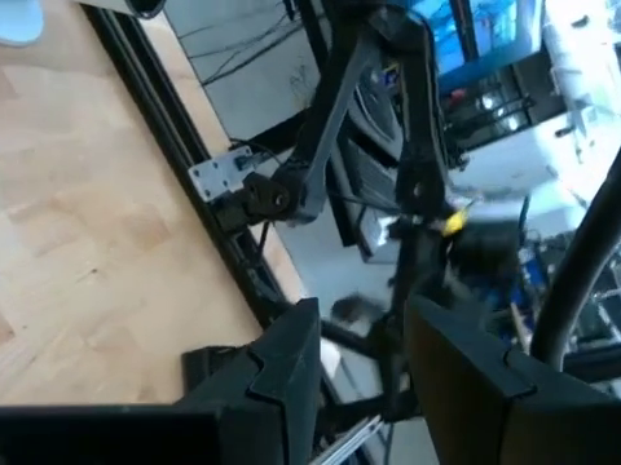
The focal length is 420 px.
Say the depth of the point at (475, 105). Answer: 463.1 cm
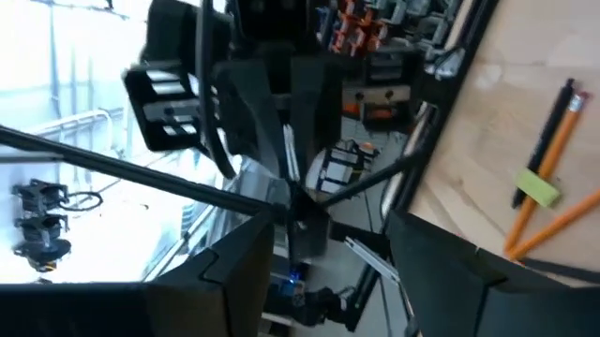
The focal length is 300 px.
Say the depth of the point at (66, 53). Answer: 236.4 cm
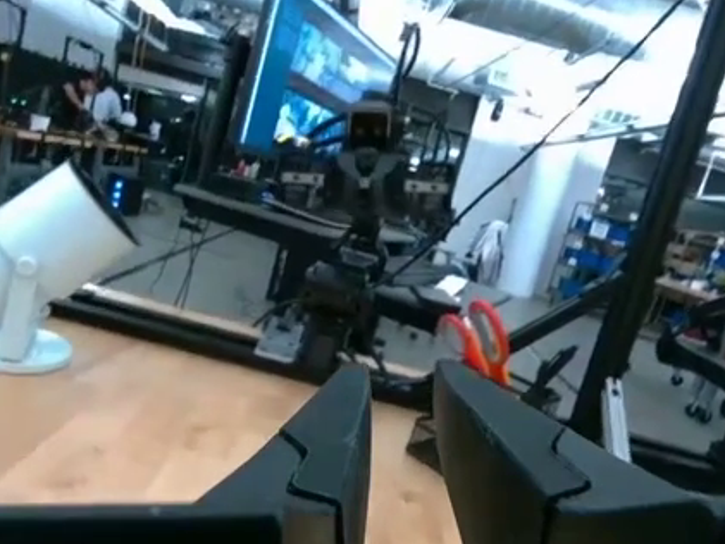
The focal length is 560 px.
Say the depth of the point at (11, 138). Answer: 394.0 cm
